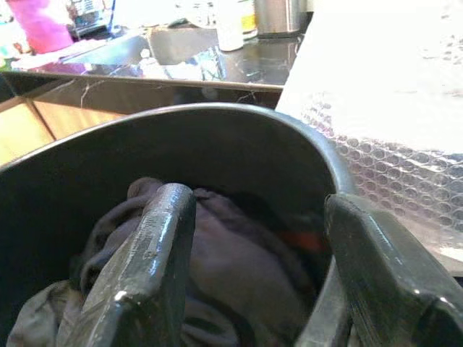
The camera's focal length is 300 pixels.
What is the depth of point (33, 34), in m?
1.09
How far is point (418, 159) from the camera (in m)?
0.20
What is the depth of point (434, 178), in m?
0.20
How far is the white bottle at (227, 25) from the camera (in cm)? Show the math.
Real span ~ 5.7 cm
Edges: (216, 27), (241, 23)
Span in pixels = sqrt((241 - 216)**2 + (27 - 23)**2) = 25 px
Depth = focal length * real span / span in pixels = 300 * 5.7 / 25 = 68.4 cm
